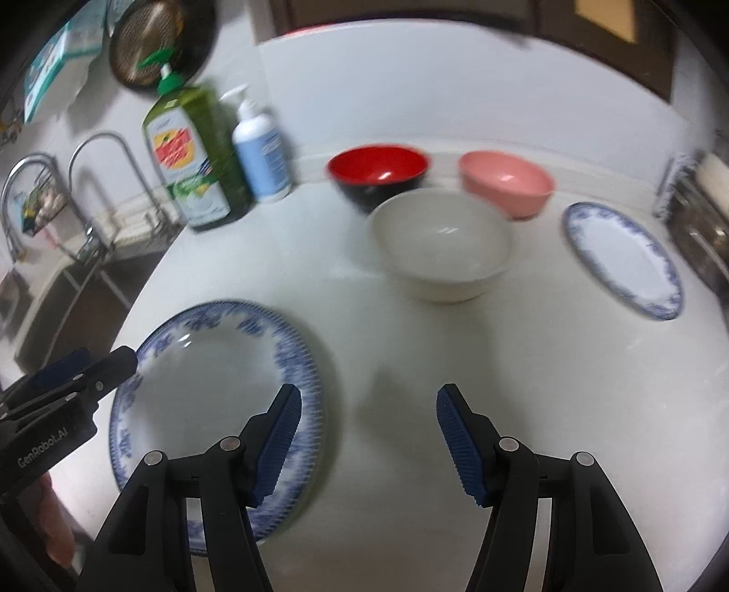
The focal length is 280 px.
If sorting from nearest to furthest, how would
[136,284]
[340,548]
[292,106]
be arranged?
[340,548], [292,106], [136,284]

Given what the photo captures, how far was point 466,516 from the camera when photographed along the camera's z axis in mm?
135

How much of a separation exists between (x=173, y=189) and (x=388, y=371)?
1.182ft

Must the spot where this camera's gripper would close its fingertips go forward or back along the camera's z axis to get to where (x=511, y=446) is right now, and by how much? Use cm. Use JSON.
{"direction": "back", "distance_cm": 6.0}

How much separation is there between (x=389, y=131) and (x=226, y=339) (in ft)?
1.12

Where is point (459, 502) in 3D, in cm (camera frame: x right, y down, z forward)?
(5.8, 12.1, 14.2)

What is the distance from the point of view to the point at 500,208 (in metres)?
0.28

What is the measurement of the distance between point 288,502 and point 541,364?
0.674 feet

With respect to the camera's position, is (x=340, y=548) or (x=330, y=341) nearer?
(x=340, y=548)

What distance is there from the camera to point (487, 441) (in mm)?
74

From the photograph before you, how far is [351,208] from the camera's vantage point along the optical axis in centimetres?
33.9

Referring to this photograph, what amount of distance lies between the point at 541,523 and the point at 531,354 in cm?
13.3

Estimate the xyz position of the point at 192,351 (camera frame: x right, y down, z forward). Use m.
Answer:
(-0.158, 0.035, 0.216)

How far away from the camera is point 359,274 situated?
0.876ft

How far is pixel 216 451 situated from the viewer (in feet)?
0.22

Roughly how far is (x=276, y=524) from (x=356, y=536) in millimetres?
50

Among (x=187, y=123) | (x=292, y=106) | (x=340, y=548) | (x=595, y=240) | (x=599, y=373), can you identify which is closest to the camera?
(x=340, y=548)

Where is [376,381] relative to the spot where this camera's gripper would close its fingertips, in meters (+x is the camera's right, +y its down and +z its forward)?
(0.005, 0.014, 0.072)

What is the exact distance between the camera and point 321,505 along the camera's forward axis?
149mm

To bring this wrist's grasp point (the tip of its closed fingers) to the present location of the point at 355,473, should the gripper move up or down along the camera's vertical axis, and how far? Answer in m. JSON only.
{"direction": "down", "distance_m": 0.068}

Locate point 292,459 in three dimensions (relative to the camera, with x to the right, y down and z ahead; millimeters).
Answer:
(-46, 89, 149)

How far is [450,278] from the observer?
0.25 m

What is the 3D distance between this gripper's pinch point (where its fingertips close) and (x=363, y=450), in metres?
0.07

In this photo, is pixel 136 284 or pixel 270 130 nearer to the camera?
pixel 270 130

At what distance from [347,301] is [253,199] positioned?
0.26m

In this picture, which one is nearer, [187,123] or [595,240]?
[187,123]

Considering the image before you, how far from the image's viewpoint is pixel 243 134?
0.929 ft
